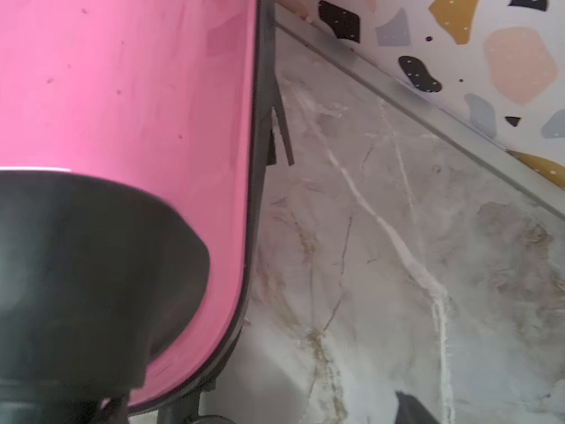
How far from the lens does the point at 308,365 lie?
278 mm

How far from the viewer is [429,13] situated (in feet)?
1.066

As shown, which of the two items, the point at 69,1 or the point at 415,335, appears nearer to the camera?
the point at 69,1

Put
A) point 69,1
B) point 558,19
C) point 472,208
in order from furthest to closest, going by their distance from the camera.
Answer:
point 472,208 > point 558,19 > point 69,1

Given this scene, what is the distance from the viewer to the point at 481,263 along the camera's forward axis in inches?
11.95

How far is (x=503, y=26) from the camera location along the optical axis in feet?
0.955

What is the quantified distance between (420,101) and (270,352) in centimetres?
26.3

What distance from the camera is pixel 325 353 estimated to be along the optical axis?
0.281m

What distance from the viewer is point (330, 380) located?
0.274 meters

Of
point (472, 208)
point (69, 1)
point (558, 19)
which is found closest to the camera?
point (69, 1)

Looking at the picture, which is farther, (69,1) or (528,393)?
(528,393)

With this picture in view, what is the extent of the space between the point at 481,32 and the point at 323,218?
0.185 m

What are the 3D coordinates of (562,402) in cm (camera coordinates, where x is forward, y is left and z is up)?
(26.8, -18.7, -11.9)

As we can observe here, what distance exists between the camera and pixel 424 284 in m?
0.298

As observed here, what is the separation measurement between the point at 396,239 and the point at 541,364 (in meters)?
0.123

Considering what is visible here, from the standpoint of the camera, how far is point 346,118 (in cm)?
35.7

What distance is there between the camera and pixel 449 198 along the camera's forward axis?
1.064 feet

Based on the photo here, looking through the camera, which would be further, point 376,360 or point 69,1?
point 376,360

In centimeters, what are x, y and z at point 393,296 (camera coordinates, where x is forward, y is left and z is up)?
(29.5, -8.4, -6.0)

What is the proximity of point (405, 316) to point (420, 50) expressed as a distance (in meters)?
0.226

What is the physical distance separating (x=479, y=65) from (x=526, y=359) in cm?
21.8

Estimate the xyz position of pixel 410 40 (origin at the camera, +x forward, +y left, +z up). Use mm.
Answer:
(357, -119, 150)

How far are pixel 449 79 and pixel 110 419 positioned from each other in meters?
0.367
